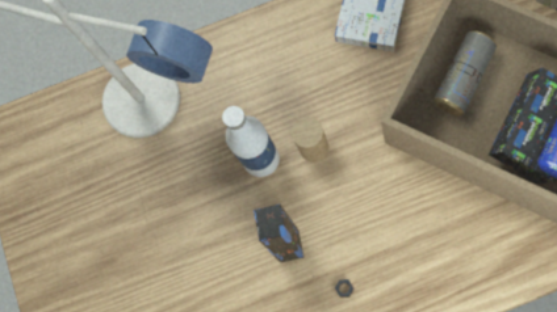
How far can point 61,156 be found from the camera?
1.640m

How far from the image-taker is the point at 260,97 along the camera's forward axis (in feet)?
5.295

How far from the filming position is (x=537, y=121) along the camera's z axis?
145.0 centimetres

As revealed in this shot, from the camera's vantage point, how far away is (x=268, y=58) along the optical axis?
1.630m

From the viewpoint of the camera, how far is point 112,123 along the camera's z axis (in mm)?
1627

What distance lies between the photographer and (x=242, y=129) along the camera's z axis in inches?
54.51

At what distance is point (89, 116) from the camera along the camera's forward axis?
165.2 cm

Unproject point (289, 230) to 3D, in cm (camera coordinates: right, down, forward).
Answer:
(1.6, 10.6, 140.5)

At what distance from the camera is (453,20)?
158.9 centimetres

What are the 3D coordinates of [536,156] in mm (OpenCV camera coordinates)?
(389, 2, 1444)
